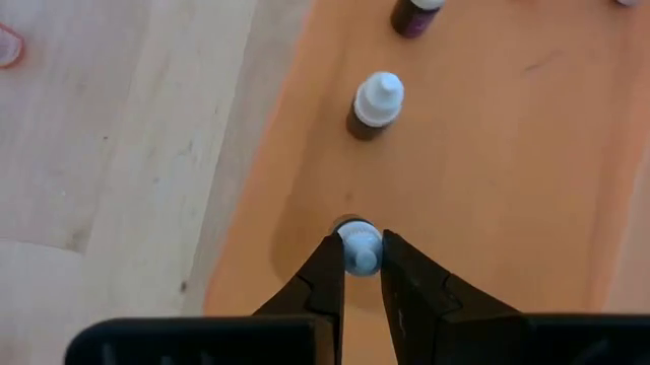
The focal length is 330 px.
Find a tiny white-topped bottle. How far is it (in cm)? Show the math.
Pixel: (376, 111)
Opposite edges: (354, 98), (398, 114)
Apparent span = √((398 − 354)² + (114 − 98)²) = 47 px
Physical span ≈ 2.0 cm
Distance = focal length × physical span / apparent span = 330 × 2.0 / 47 = 14.0 cm
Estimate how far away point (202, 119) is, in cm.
15.3
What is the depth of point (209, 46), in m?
0.155
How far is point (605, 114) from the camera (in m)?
0.171
